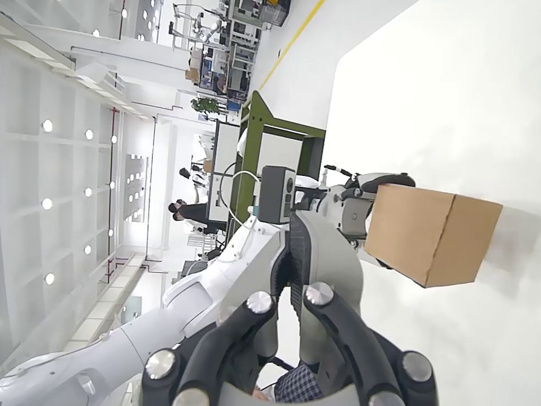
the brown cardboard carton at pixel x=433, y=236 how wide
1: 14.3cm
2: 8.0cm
2
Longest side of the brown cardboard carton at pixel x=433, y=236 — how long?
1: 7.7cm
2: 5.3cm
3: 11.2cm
3
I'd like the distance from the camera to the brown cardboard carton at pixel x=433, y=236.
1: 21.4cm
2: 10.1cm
1
